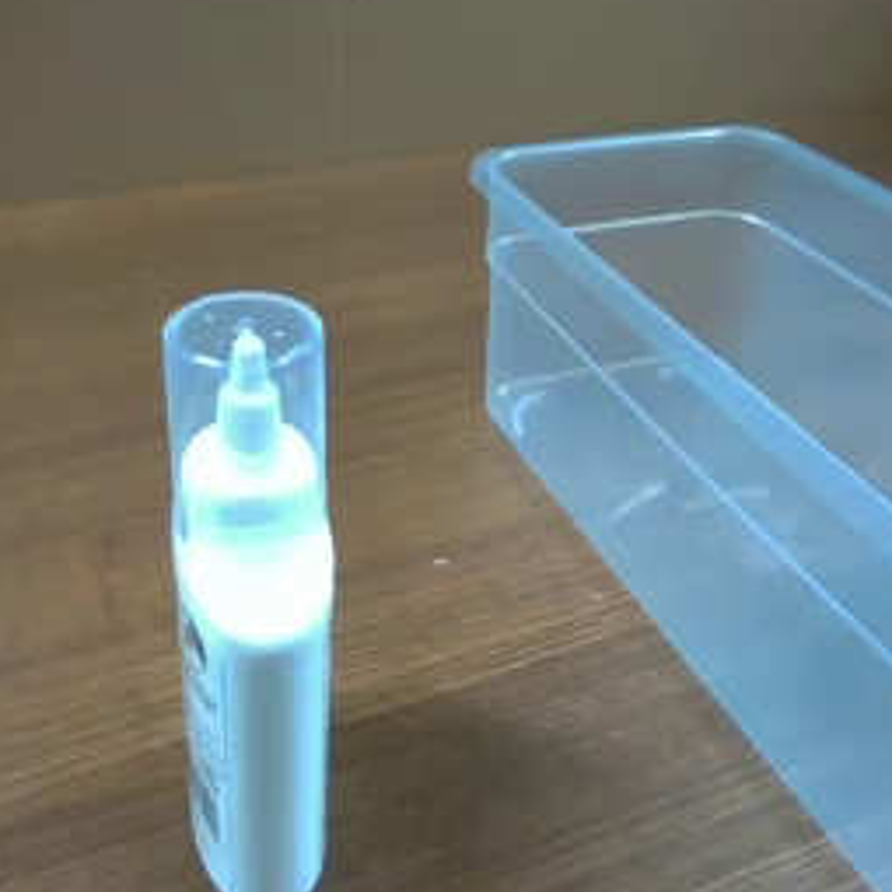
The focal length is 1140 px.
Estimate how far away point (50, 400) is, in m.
0.435
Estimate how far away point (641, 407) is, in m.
0.325
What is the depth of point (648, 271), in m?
0.430
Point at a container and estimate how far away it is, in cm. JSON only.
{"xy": [792, 369], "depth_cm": 43.7}
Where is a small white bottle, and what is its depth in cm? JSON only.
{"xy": [253, 550], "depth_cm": 20.7}
